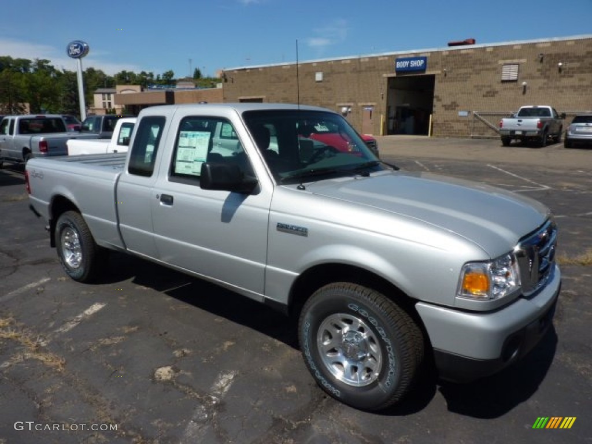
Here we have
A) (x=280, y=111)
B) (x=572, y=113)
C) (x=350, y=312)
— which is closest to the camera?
(x=350, y=312)

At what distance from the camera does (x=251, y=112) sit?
3.66 metres

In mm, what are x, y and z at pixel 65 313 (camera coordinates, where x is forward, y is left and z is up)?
(4449, 2201, -868)

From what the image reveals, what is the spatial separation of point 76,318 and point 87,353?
766mm

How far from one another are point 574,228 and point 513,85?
25.6m

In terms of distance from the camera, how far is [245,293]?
3539mm

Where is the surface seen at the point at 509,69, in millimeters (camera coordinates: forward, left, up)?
(29453, -13477, 9647)

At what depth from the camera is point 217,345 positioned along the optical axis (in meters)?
3.81

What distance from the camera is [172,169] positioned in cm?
395

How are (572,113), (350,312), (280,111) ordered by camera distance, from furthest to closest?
(572,113)
(280,111)
(350,312)

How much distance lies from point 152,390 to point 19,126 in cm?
1390

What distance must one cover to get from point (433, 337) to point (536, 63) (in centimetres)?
3127

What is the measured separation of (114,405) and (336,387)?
4.76ft

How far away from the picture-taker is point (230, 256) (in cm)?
348

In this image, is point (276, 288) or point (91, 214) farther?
point (91, 214)

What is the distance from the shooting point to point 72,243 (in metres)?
5.23

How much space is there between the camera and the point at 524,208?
10.5 feet

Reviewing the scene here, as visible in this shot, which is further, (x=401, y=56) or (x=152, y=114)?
(x=401, y=56)

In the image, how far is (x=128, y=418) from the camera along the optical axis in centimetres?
290

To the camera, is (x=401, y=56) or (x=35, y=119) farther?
(x=401, y=56)

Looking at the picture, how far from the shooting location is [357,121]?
37250 mm

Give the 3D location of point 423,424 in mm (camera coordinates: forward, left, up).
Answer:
(2848, -778, -1232)

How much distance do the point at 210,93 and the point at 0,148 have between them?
43.1m
